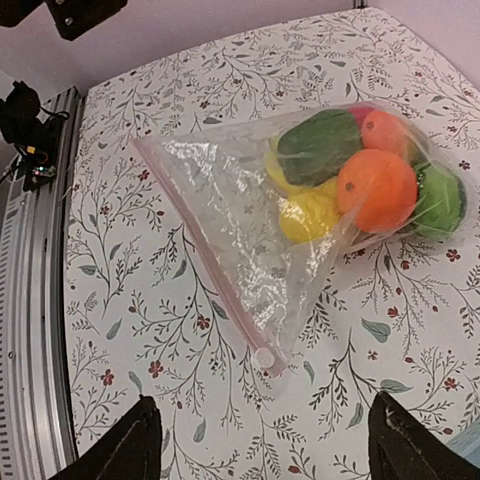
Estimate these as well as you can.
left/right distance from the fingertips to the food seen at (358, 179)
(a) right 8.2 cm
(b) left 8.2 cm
(a) right 8.2 cm
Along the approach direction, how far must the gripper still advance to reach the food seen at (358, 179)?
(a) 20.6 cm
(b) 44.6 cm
(a) 20.6 cm
